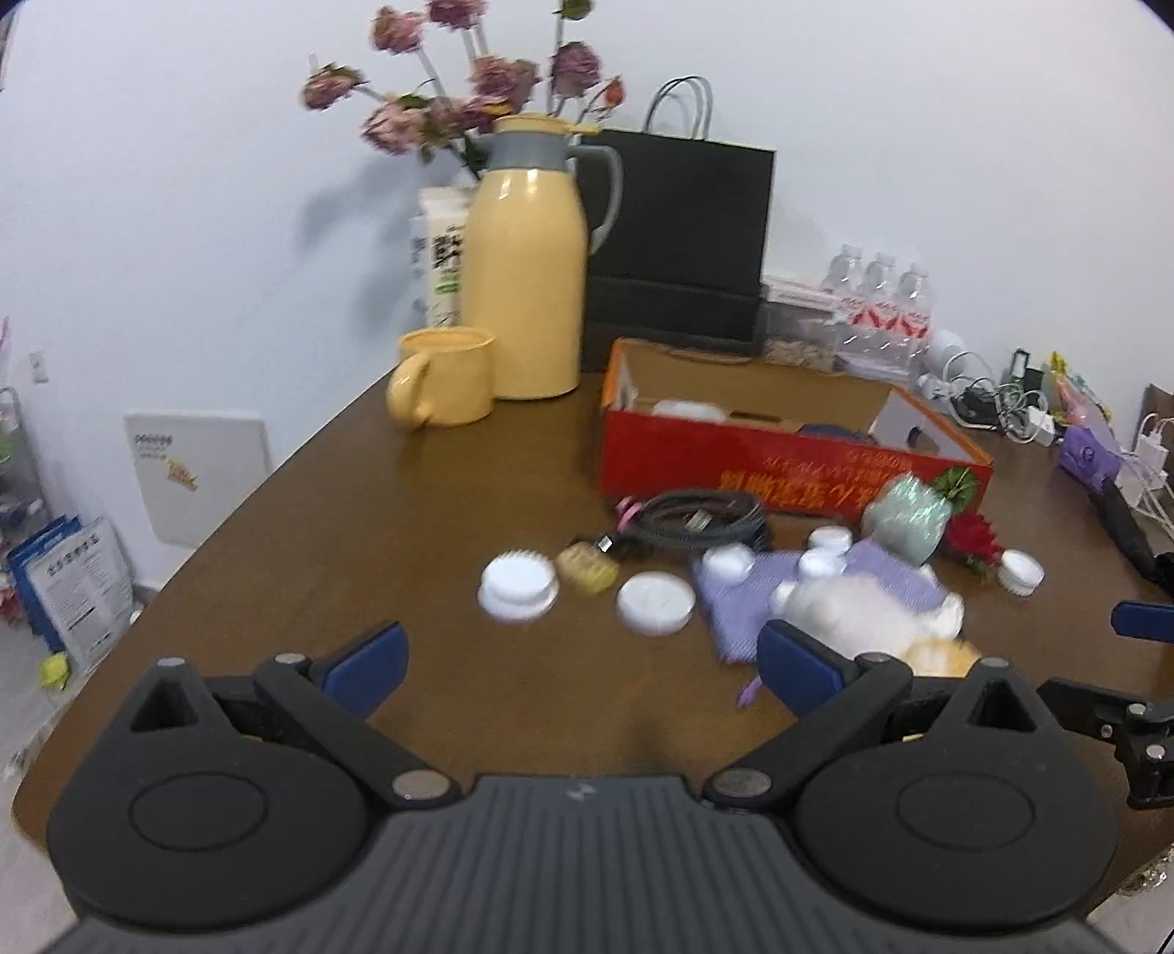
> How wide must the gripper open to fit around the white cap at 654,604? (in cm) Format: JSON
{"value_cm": 4.1}
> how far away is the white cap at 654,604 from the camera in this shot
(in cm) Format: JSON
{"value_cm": 28.9}
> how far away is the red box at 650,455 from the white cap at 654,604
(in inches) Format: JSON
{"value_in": 5.0}
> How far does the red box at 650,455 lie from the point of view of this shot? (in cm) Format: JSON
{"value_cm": 38.3}
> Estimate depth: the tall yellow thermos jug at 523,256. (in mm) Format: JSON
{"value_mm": 517}
